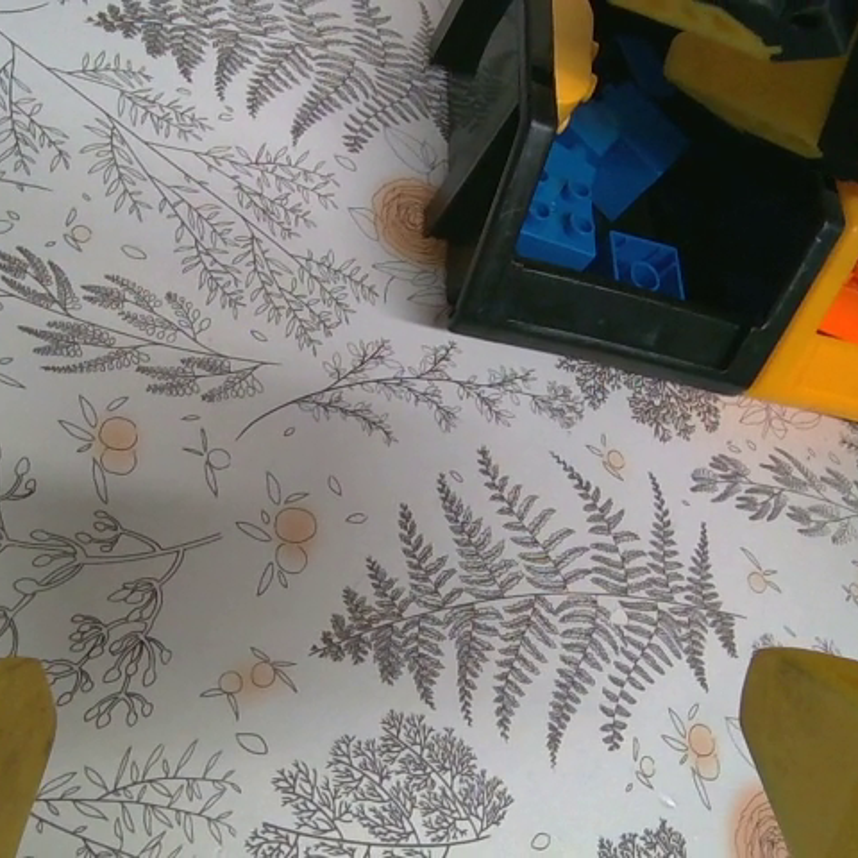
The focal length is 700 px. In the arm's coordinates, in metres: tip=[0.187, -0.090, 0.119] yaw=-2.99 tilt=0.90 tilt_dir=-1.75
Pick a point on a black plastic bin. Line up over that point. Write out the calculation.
Black plastic bin: at (748, 213)
Where the gripper would land: (245, 699)
Gap right in the image ≈ 0.165 m
Gap up in the image ≈ 0.166 m
Image right, in the arm's axes = (cos(yaw), sin(yaw)) = (cos(-2.99), sin(-2.99)) = (-0.989, -0.151)
Image up, in the arm's axes = (-sin(yaw), cos(yaw)) = (0.151, -0.989)
Move = gap right × image right + gap up × image up = 0.165 × (-0.989, -0.151) + 0.166 × (0.151, -0.989) = (-0.138, -0.189) m
New position = tip + move = (0.187, -0.090) + (-0.138, -0.189) = (0.049, -0.279) m
Length of the move = √((-0.138)² + (-0.189)²) = 0.234 m
Lined up before moving (within 0.02 m)? 0.234 ≥ 0.02, so no
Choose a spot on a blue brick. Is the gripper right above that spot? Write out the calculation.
Blue brick: at (646, 263)
Where the gripper would land: (245, 699)
Gap right in the image ≈ 0.137 m
Gap up in the image ≈ 0.152 m
Image right, in the arm's axes = (cos(yaw), sin(yaw)) = (cos(-2.99), sin(-2.99)) = (-0.989, -0.151)
Image up, in the arm's axes = (-sin(yaw), cos(yaw)) = (0.151, -0.989)
Move = gap right × image right + gap up × image up = 0.137 × (-0.989, -0.151) + 0.152 × (0.151, -0.989) = (-0.113, -0.171) m
New position = tip + move = (0.187, -0.090) + (-0.113, -0.171) = (0.074, -0.261) m
Length of the move = √((-0.113)² + (-0.171)²) = 0.205 m
Lined up (within 0.02 m)? 0.205 ≥ 0.02, so no
